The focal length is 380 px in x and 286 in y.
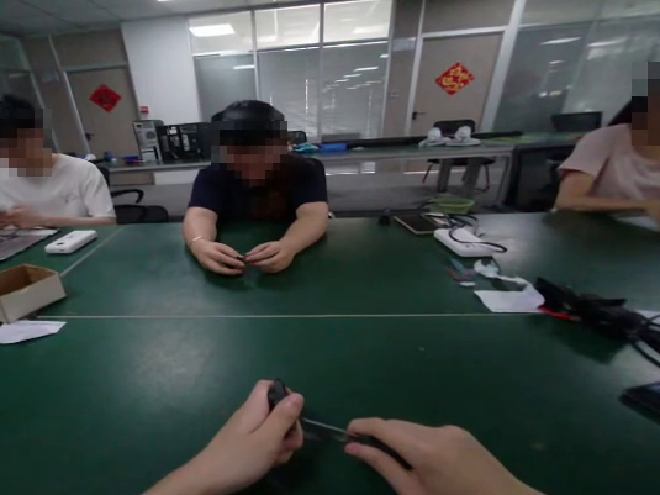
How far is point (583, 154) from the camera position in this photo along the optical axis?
1.391 meters

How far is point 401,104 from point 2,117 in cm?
504.2

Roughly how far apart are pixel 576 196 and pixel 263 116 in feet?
3.348

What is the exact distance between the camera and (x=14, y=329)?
50.9 centimetres

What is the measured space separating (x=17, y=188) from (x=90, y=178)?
0.926ft

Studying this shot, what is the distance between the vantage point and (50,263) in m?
0.792

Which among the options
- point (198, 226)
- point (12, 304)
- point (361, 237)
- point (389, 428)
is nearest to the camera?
point (389, 428)

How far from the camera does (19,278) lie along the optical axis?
599 millimetres

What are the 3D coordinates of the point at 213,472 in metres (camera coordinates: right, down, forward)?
(-0.086, 0.225, 0.267)

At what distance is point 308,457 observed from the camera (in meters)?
0.344

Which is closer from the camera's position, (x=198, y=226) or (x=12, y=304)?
(x=12, y=304)

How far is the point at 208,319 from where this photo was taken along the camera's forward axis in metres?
0.584

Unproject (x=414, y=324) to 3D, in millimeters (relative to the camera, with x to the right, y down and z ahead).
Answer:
(119, 156, 617)

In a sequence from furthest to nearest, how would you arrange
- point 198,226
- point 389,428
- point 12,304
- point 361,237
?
1. point 361,237
2. point 198,226
3. point 12,304
4. point 389,428

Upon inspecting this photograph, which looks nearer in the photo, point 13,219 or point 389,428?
point 389,428

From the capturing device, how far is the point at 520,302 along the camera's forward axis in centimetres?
69.7

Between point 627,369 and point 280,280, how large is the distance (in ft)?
1.622

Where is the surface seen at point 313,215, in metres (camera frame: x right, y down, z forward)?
(-0.050, -0.105, 0.989)

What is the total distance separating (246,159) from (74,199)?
728 millimetres

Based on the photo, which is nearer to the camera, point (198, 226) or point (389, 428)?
point (389, 428)

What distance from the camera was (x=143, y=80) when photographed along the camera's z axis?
15.346 feet

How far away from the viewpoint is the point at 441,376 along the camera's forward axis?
50.2cm

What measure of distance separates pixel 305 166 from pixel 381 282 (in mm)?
530
